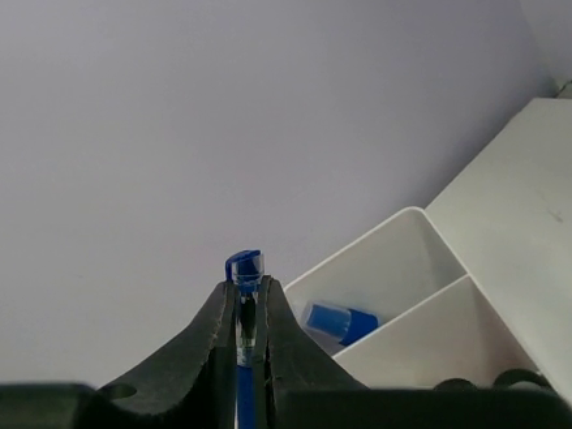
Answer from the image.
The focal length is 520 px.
Q1. What distance is the white organiser box located at (412, 253) from the camera at?
1) 17.0 cm
2) 29.7 cm
3) 9.7 cm
4) 51.9 cm
A1. 2)

Q2. Tell me how far it is between the white organiser box located at (412, 253) and the blue pen located at (246, 267).
1) 17.5 cm
2) 10.8 cm
3) 28.2 cm
A2. 1)

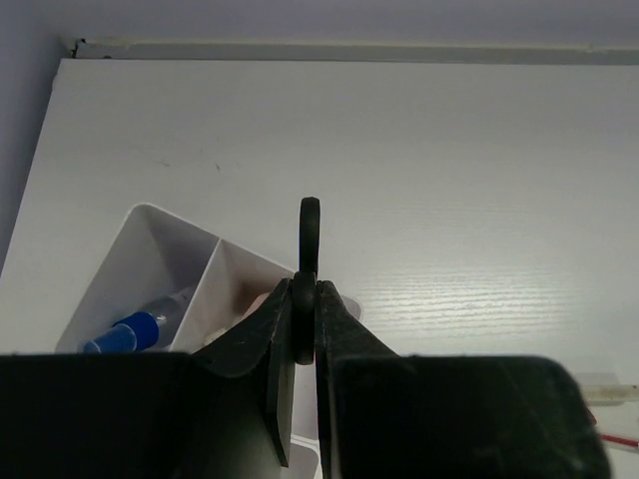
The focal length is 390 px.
Q3. What distance is the surface at (364, 166) from the camera at?
1) 38.5 cm
2) 58.6 cm
A3. 1)

Q4. Tell me how far it is between the surface at (40, 63) and the surface at (320, 359).
1) 187.7 cm
2) 358.9 cm
3) 98.2 cm
4) 51.3 cm
A4. 4)

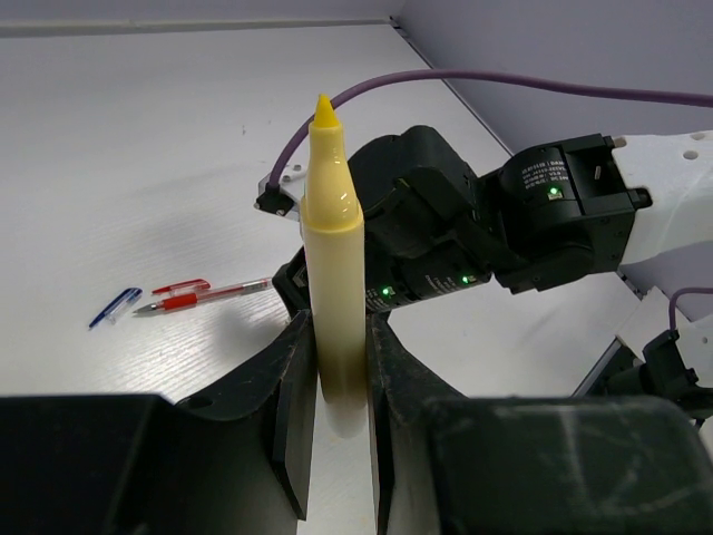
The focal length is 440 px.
Q5. What distance is the smooth pale yellow plastic marker located at (332, 223) from the camera at?
1) 5.2 cm
2) 10.0 cm
A5. 2)

Q6. Tell me how far it is between the smooth pale yellow plastic marker located at (332, 223) and the surface at (172, 107).
1) 16.8 cm
2) 29.2 cm
3) 51.0 cm
A6. 3)

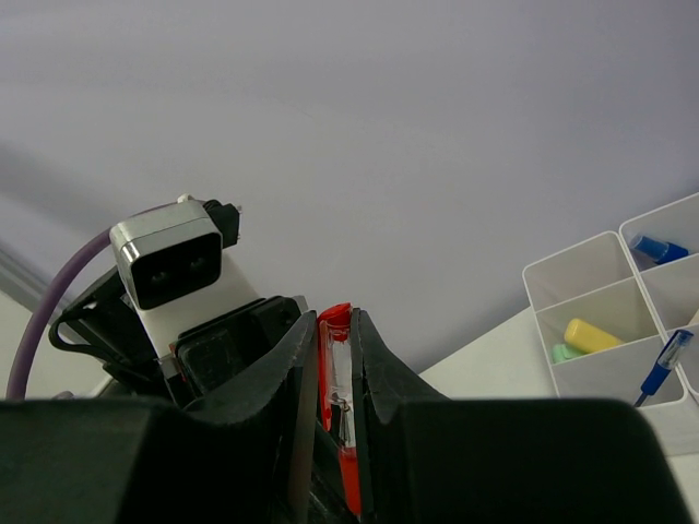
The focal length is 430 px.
Q7. What distance is the green eraser located at (563, 352) from the camera at?
1) 39.7 cm
2) 19.3 cm
A7. 1)

Q8. Tell me how far it is between the yellow eraser located at (592, 333) and the green eraser located at (563, 352).
1) 3.4 cm
2) 7.3 cm
A8. 1)

